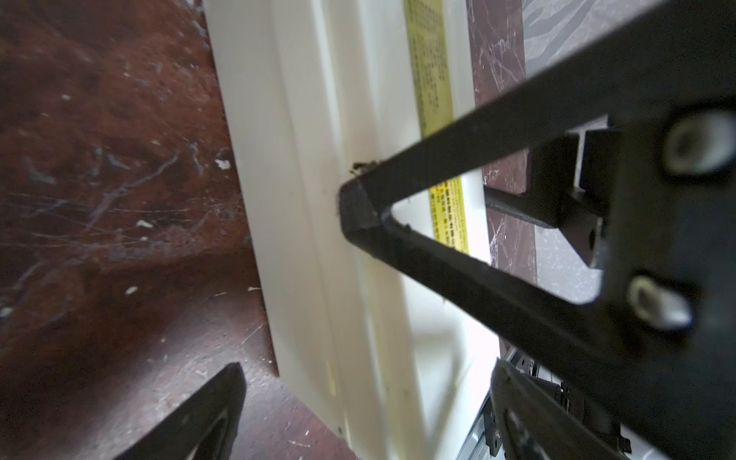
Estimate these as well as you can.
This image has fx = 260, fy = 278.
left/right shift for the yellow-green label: right 22mm
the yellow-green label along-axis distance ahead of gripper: 54mm
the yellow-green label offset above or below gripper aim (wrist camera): up 110mm
